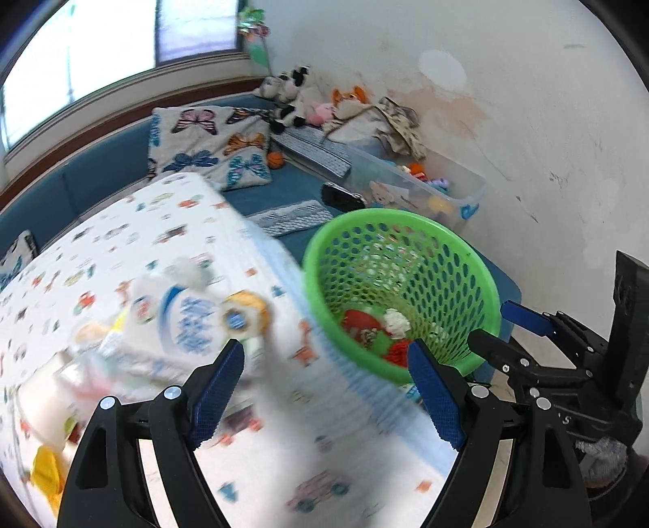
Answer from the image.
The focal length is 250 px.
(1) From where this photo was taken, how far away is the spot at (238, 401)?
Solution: 19.0 centimeters
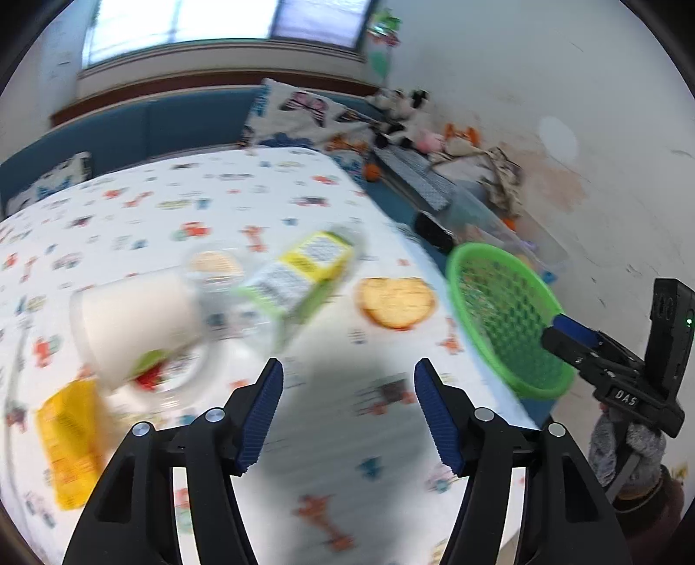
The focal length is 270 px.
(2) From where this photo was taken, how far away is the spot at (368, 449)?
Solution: 17.5 centimeters
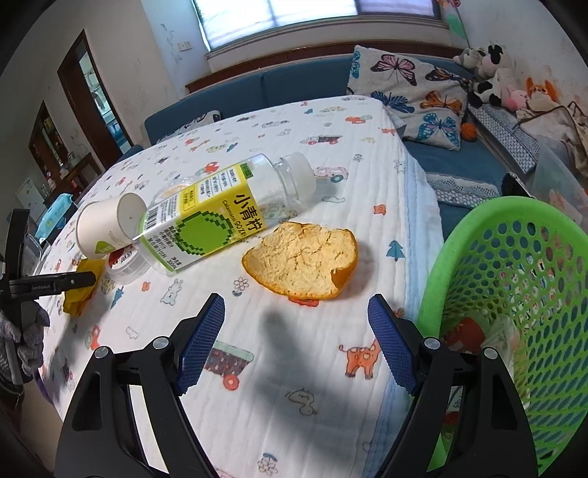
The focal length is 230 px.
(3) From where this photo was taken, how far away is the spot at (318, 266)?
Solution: 15.3 centimeters
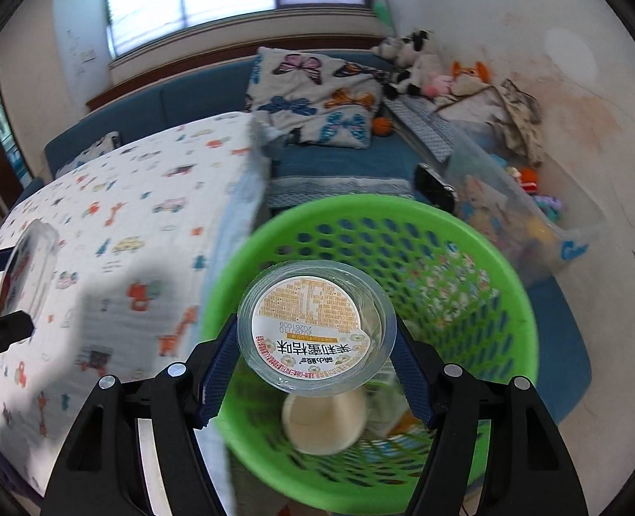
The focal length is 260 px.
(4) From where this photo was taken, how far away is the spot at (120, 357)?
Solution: 15.7 centimeters
